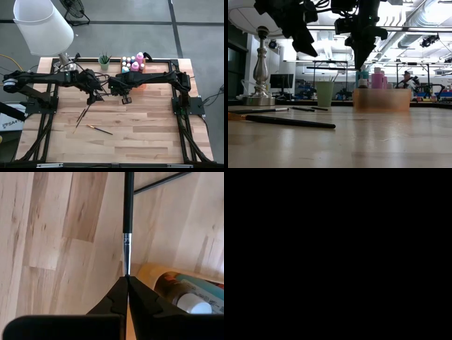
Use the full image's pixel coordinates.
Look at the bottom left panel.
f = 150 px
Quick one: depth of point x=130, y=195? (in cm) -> 10.2 cm, roughly.
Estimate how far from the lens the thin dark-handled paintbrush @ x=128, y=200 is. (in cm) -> Depth: 10.3 cm.
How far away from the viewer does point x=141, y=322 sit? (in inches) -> I'd say 2.8 in.
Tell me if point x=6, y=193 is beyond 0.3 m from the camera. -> No.
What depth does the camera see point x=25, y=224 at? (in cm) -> Its depth is about 19.4 cm.
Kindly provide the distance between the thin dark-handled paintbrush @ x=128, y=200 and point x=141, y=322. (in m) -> Roughly 0.076 m.
